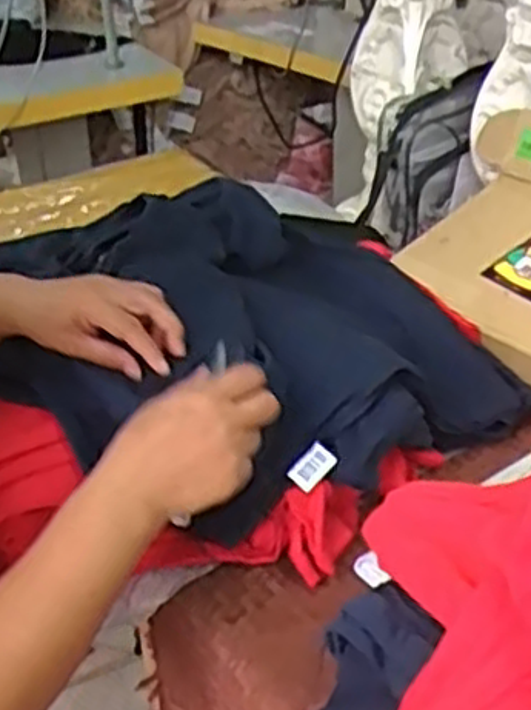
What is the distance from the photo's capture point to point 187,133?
1925 millimetres

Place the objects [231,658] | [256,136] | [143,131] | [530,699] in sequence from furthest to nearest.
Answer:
[256,136]
[143,131]
[231,658]
[530,699]

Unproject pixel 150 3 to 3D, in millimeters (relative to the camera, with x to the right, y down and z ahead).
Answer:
(-216, -656, 1791)

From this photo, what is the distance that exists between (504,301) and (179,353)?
1.101ft

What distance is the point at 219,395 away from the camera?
0.61 m

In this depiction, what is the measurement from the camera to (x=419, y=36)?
1.14m

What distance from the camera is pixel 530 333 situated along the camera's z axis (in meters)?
0.86

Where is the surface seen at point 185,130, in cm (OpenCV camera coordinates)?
(-16.1, -45.1, 191.4)

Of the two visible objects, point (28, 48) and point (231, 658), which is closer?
point (231, 658)

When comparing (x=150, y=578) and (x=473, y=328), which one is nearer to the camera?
(x=150, y=578)

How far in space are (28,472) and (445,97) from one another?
697 millimetres

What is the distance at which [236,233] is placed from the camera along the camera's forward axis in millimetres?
927

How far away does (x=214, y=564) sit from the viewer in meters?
0.70

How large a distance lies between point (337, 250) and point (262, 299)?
0.19 m

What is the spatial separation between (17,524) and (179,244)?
0.28 metres

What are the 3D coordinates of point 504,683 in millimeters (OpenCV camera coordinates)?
(96, 132, 373)

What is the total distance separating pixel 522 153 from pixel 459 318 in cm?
23.8

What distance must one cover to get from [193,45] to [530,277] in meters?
1.12

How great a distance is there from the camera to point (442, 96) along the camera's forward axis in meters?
1.13

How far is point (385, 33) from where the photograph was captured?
1.18m

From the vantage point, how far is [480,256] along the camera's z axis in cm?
94.6

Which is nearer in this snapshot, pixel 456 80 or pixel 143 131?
pixel 456 80

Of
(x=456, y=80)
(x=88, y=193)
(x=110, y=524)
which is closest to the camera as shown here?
(x=110, y=524)
